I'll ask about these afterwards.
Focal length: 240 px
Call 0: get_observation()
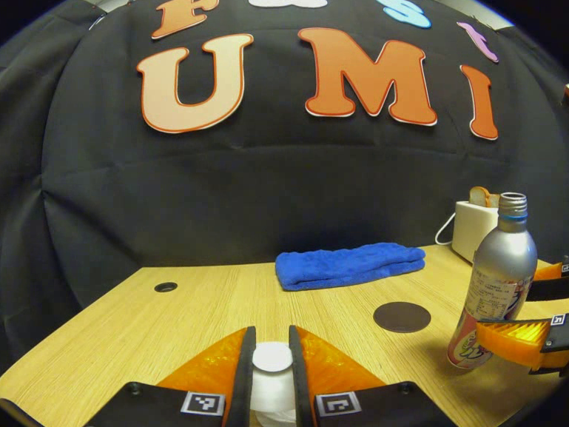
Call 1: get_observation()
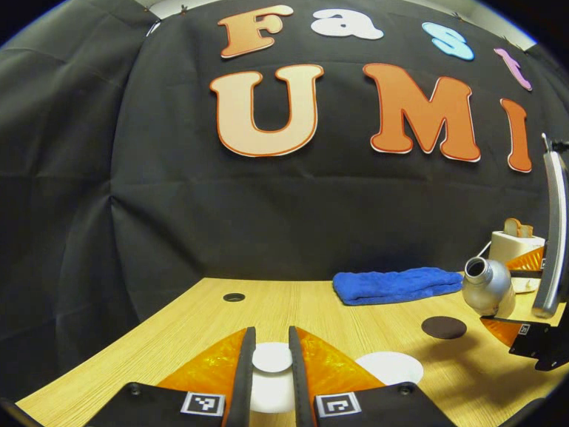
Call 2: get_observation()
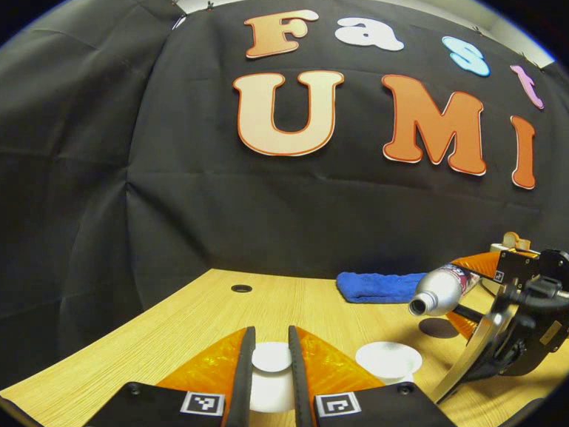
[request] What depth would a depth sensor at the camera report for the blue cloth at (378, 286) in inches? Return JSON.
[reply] {"result_in": 23.4}
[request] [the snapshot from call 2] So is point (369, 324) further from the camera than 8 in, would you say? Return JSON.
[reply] {"result": true}
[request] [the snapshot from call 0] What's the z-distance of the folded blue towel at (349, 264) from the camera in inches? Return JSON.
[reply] {"result_in": 20.8}
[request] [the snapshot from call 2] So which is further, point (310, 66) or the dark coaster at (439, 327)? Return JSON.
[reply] {"result": "point (310, 66)"}
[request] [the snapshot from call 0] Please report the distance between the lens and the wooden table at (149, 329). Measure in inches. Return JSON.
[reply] {"result_in": 12.1}
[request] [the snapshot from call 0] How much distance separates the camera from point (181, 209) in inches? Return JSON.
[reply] {"result_in": 22.3}
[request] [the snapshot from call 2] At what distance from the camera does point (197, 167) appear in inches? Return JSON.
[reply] {"result_in": 26.3}
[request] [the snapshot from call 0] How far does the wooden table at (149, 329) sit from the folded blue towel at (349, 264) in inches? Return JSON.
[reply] {"result_in": 17.8}
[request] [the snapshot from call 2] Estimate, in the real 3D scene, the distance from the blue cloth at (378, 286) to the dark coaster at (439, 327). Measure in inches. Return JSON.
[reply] {"result_in": 9.4}
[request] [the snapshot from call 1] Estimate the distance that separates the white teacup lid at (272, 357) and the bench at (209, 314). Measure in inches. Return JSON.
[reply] {"result_in": 17.6}
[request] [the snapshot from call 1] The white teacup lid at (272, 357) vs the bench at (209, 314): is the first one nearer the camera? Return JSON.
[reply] {"result": true}
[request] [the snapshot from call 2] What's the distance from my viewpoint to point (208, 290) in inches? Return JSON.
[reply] {"result_in": 22.6}
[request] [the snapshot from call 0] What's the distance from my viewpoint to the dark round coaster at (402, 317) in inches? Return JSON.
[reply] {"result_in": 12.8}
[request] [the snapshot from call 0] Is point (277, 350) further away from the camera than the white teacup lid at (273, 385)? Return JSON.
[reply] {"result": true}
